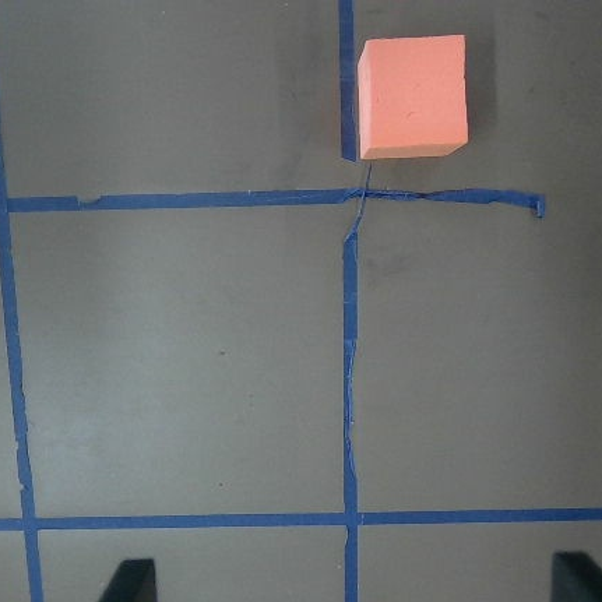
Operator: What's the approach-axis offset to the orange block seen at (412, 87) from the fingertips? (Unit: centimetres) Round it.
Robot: Close to 24 centimetres.
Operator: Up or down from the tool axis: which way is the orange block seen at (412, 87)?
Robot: It's up in the gripper's frame.
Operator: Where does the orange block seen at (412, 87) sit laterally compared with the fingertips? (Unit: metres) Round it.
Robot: Looks like 0.05 metres to the right.
